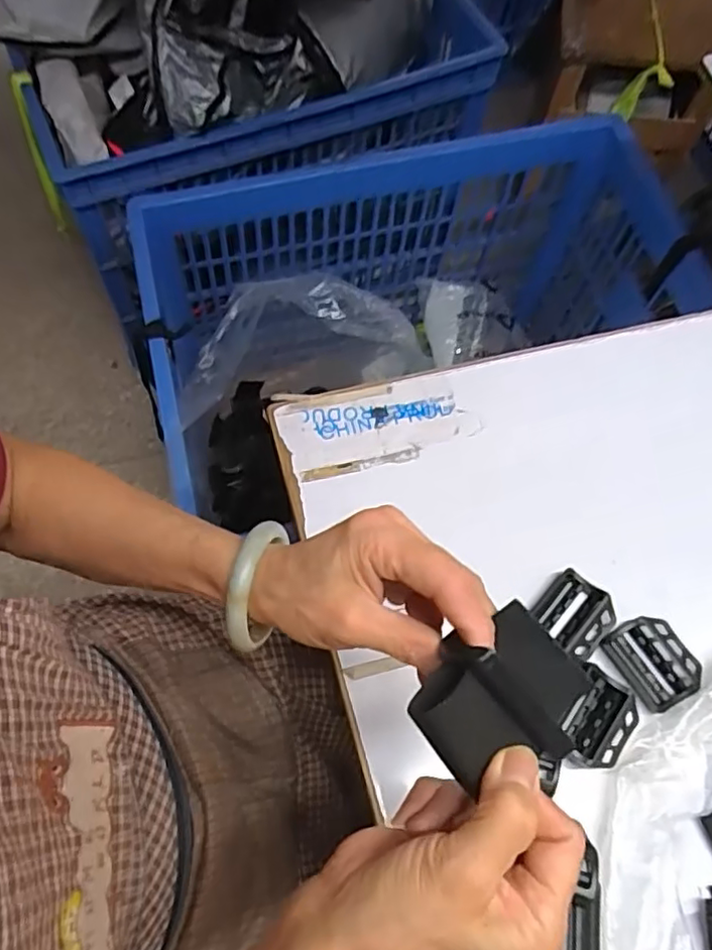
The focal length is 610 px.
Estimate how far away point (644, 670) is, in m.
0.42
